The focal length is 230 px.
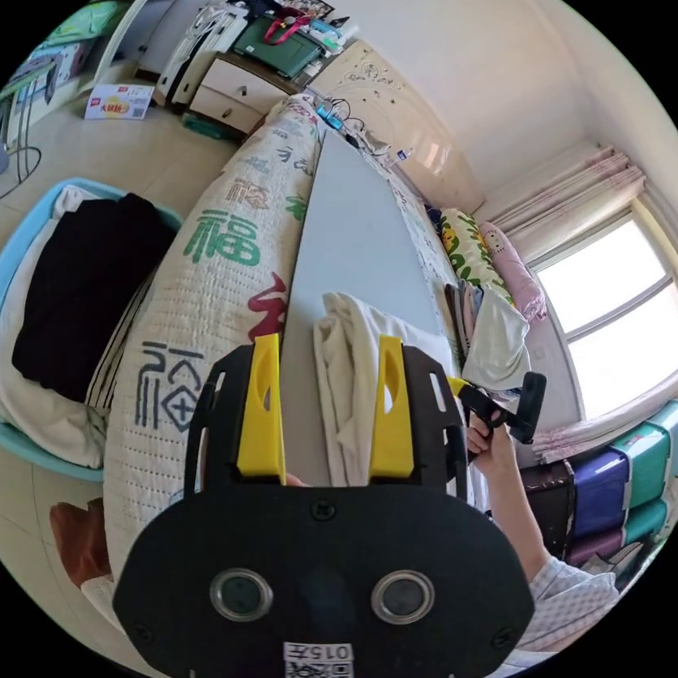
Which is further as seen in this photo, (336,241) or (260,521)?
(336,241)

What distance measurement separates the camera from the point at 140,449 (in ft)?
0.408

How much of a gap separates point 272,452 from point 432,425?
0.180ft

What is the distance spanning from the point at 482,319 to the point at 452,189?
1.988 metres

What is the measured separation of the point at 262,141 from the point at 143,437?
66.7cm

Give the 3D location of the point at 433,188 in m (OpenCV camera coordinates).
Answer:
(0.966, -1.492, 1.866)

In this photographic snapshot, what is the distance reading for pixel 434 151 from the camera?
153.7 centimetres

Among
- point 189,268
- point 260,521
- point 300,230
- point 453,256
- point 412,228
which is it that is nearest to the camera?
point 260,521

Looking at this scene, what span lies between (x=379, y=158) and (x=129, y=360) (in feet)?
5.757

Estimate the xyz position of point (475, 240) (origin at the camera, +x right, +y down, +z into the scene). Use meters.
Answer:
(1.031, -0.723, 1.428)

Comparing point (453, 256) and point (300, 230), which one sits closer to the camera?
point (300, 230)

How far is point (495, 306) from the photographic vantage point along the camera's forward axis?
74.0 cm

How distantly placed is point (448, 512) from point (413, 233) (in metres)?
1.126

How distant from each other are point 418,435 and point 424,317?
1.743 feet

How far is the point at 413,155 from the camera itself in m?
1.570

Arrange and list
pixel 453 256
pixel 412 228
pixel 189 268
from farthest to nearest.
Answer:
1. pixel 453 256
2. pixel 412 228
3. pixel 189 268

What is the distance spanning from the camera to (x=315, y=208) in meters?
0.398

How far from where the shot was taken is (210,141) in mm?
902

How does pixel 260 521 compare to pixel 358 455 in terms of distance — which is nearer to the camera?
pixel 260 521

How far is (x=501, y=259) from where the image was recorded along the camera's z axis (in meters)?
1.374

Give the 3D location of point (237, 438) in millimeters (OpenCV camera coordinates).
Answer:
(-33, 33, 67)

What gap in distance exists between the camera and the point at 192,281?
0.664 feet

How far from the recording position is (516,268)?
1.291m
